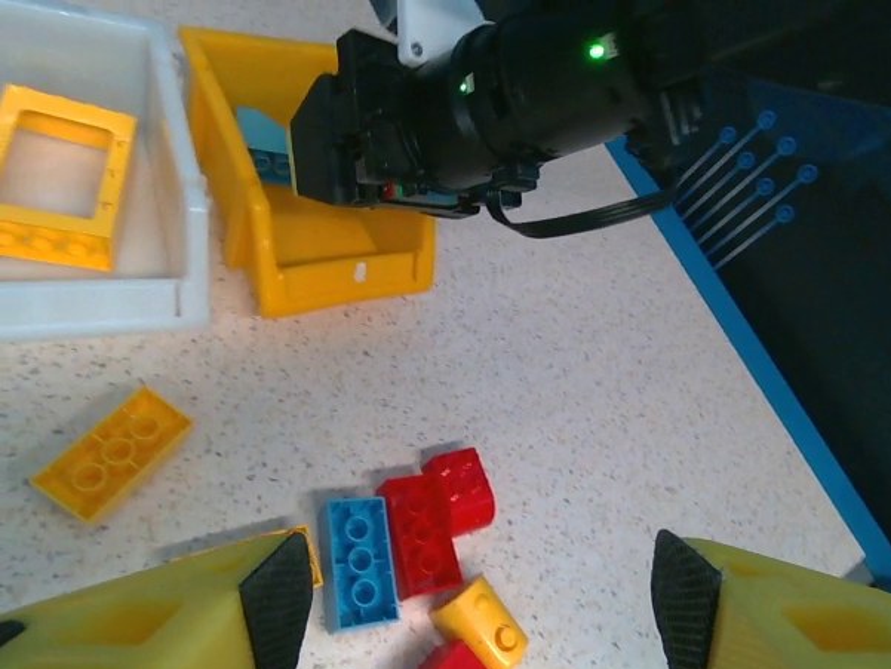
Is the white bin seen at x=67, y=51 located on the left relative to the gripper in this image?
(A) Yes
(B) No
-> A
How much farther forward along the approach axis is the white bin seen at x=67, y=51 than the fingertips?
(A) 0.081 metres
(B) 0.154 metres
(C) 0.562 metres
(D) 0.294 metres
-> D
